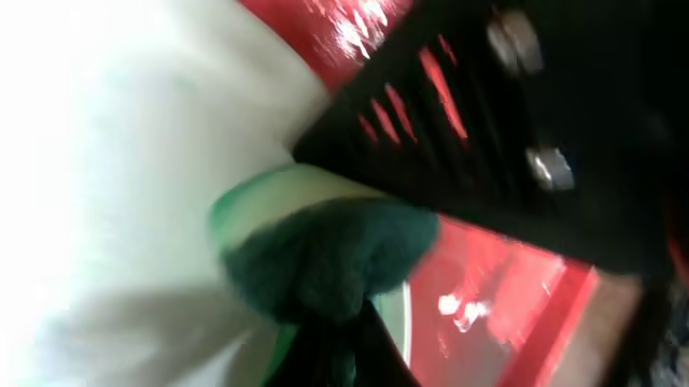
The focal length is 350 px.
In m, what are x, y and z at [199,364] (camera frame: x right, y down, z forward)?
(-0.038, 0.045, 0.091)

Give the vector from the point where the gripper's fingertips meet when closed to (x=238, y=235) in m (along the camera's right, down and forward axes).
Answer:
(-0.026, -0.023, -0.007)

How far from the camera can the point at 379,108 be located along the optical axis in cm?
8.3

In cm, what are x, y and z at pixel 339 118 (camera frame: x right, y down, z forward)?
(-0.2, -1.9, 8.7)

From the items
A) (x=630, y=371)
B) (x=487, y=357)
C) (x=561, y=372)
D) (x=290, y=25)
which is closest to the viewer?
(x=290, y=25)

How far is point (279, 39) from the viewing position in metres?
0.098

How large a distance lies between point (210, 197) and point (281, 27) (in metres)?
0.051

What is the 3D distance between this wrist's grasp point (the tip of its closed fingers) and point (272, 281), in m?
0.021

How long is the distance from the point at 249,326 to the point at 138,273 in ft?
0.104

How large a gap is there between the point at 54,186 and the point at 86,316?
3.0cm

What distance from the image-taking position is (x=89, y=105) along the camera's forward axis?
74 mm

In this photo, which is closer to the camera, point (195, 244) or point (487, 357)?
point (195, 244)

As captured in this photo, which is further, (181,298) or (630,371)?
(630,371)

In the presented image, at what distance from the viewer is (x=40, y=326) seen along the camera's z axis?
73 mm

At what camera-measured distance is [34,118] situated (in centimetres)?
7.0

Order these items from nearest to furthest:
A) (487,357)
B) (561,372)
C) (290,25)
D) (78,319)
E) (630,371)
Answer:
(78,319) < (290,25) < (487,357) < (561,372) < (630,371)

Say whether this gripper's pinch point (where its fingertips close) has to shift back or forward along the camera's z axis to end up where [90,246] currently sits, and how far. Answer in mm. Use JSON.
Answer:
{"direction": "back", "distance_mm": 18}

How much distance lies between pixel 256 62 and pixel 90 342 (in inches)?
3.10

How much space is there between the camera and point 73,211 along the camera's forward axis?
0.074m

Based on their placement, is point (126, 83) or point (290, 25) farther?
point (290, 25)

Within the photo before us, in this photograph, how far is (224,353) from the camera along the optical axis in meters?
0.093

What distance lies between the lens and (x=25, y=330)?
0.072m

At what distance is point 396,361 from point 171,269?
0.058 metres

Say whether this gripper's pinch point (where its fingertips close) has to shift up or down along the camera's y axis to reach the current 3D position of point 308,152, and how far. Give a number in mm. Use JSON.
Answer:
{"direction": "up", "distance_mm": 45}

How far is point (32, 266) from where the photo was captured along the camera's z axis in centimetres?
7.1

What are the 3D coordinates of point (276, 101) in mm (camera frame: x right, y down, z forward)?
(-20, -26, 99)

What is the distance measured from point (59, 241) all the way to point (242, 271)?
40 mm
